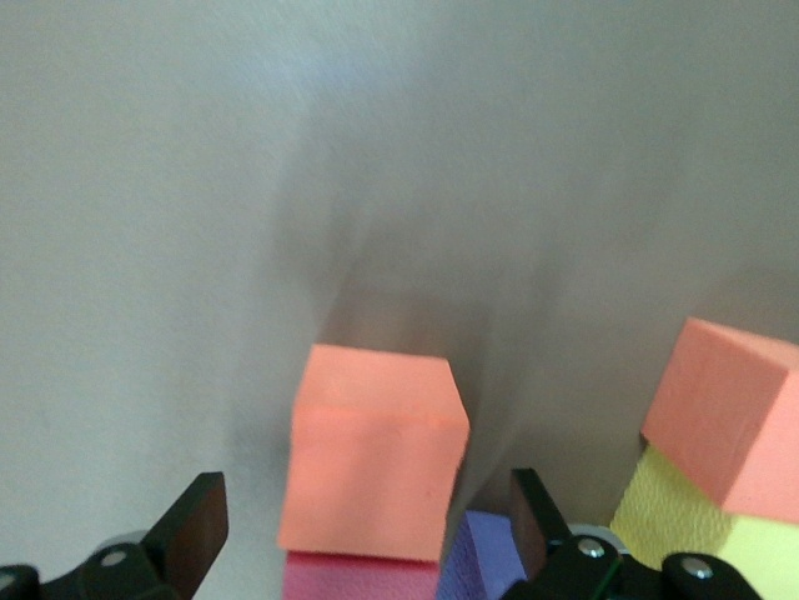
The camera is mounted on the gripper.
If the photo is rotated 180 degrees, on which side of the pink block at (315,575) does the purple block at (483,565) appear, left or right? Answer: left
After rotating the image 180 degrees, does the purple block at (483,565) appear to the left of the pink block at (315,575)? Answer: yes
